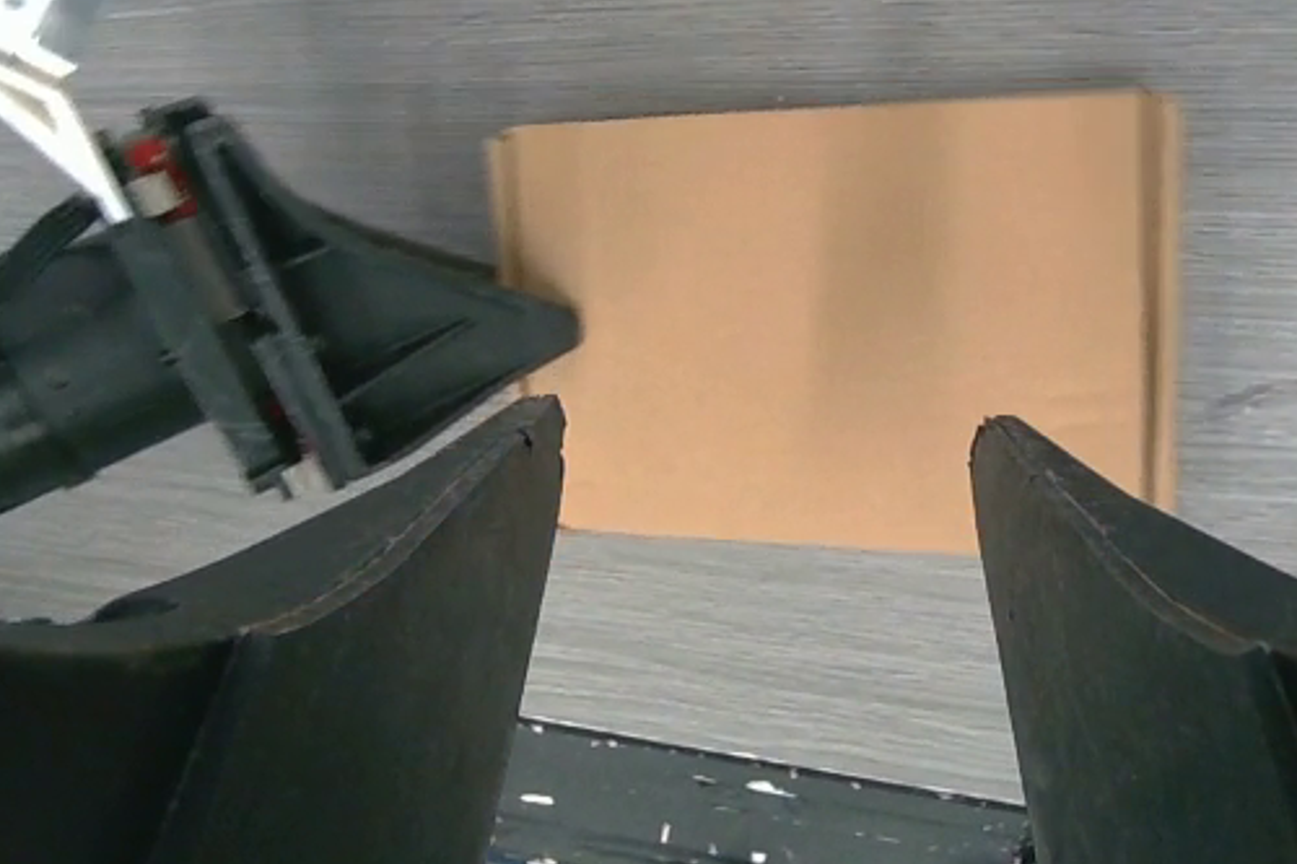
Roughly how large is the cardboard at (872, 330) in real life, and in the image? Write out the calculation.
Real size: about 18.2 cm
Edges: (581, 347), (1177, 314)
Size in pixels = sqrt((1177 - 581)^2 + (347 - 314)^2) = 597 px
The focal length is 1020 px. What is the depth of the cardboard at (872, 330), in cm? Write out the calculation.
Depth = focal length * real size / size in pixels = 1020 * 18.2 / 597 = 31.1 cm
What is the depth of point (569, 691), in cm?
37.9
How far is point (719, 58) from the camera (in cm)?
33.1
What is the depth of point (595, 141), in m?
0.324
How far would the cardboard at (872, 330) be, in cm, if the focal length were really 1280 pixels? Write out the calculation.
Depth = focal length * real size / size in pixels = 1280 * 18.2 / 597 = 39.0 cm
